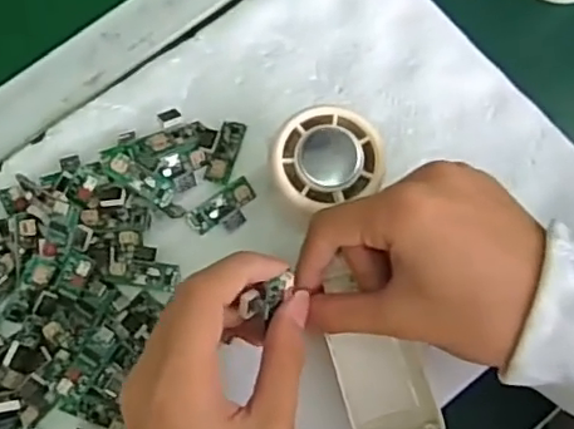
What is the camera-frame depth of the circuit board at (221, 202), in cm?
38.1
